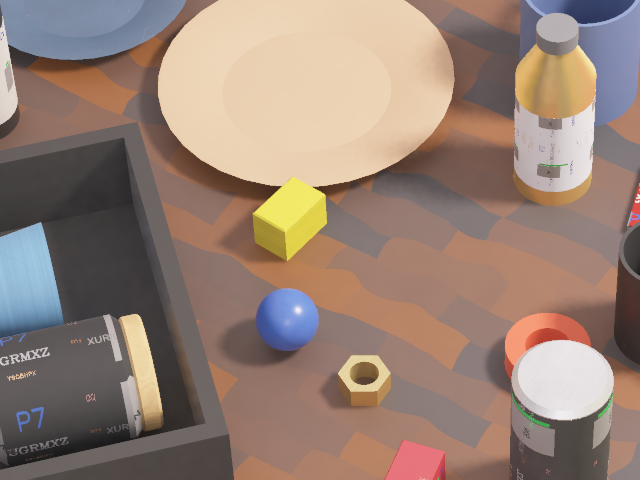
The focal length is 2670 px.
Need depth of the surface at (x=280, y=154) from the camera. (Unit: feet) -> Approx. 6.6 feet
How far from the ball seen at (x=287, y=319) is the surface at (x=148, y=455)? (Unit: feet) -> Approx. 0.6 feet
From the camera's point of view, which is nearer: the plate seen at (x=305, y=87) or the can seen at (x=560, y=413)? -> The can
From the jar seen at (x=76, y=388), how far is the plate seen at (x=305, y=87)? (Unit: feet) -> Approx. 1.3 feet
